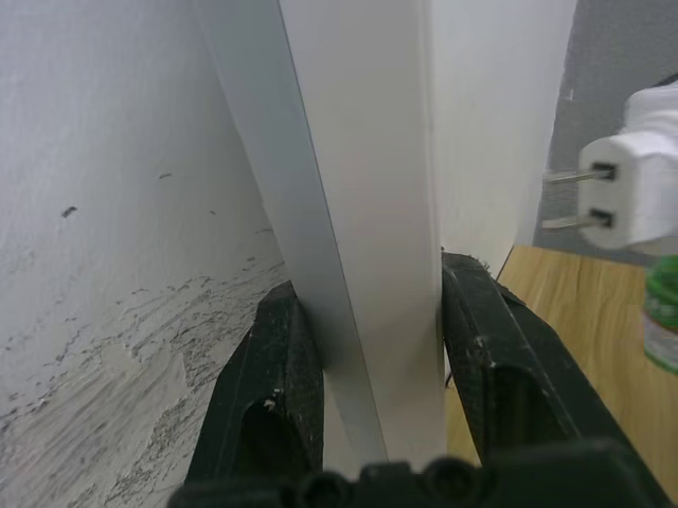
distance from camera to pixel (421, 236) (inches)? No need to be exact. ~3 inches
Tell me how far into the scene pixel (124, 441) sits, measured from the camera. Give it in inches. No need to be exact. ~5 inches
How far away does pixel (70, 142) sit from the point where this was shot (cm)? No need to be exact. ~8 centimeters
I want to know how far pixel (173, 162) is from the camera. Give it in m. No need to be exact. ~0.10 meters
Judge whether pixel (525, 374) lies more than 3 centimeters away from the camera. yes
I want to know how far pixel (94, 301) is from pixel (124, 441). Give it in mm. ~48 millimeters
